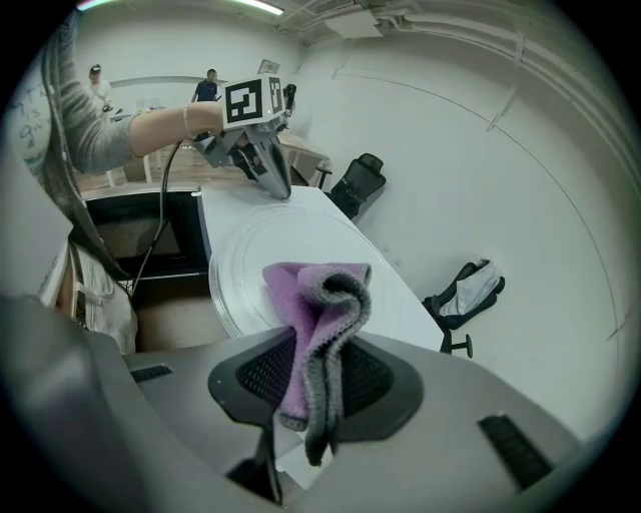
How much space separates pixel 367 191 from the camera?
168.9 cm

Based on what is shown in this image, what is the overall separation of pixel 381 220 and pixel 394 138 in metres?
1.029

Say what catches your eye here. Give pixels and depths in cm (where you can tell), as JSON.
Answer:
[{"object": "cloth", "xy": [310, 300]}, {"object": "plate", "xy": [246, 246], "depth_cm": 17.0}]

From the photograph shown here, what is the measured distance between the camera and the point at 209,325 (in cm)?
28.0

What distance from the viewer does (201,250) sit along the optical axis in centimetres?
29.0

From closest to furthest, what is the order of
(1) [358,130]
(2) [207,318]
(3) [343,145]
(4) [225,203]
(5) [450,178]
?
(4) [225,203] → (2) [207,318] → (5) [450,178] → (1) [358,130] → (3) [343,145]

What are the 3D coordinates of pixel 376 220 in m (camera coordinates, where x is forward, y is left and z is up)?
(1.871, -0.713, 0.437)

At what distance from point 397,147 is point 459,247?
4.265 feet

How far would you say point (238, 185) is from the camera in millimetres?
242

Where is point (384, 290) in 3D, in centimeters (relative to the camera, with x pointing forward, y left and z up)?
(22.1, -9.8, -5.5)

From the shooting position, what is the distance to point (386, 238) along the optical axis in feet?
5.929

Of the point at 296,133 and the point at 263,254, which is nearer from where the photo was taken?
the point at 263,254

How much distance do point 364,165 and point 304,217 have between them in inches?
71.93

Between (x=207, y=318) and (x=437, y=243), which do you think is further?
(x=437, y=243)

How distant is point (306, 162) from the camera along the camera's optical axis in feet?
8.954

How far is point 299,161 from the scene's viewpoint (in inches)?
114.11

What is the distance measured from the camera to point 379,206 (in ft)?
5.917

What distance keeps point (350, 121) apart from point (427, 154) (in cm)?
128.5
